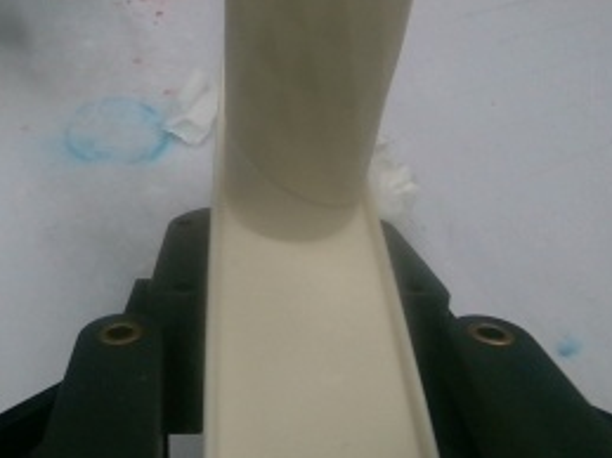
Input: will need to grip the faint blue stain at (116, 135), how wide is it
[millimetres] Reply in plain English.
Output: roughly 45 millimeters
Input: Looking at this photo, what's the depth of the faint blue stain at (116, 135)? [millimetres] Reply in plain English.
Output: Depth: 238 millimeters.
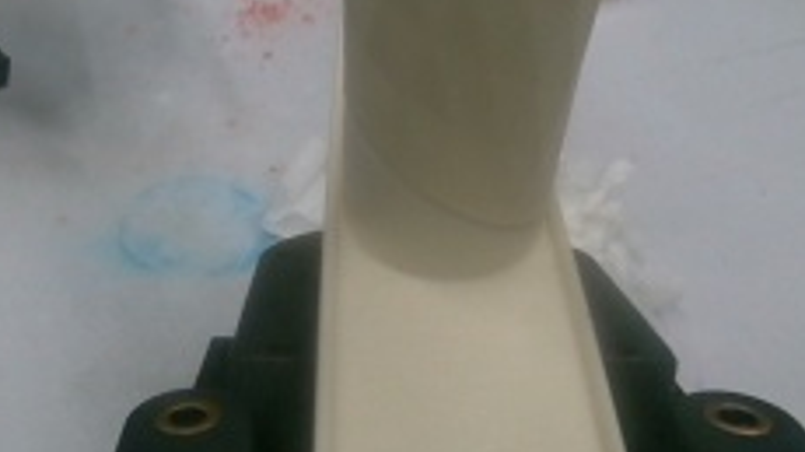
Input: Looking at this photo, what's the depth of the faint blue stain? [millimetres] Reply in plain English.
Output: Depth: 239 millimeters.
